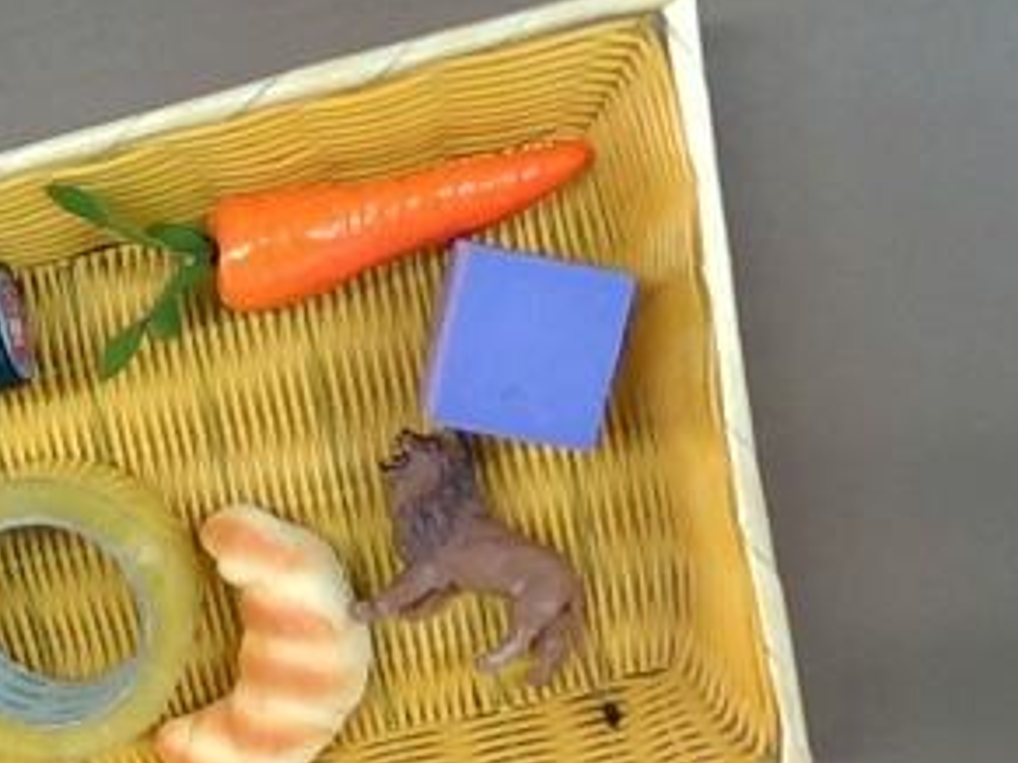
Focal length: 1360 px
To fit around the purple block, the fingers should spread 6 centimetres.
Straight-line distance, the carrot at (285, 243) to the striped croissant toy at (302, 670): 16 centimetres.
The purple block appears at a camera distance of 47 centimetres.
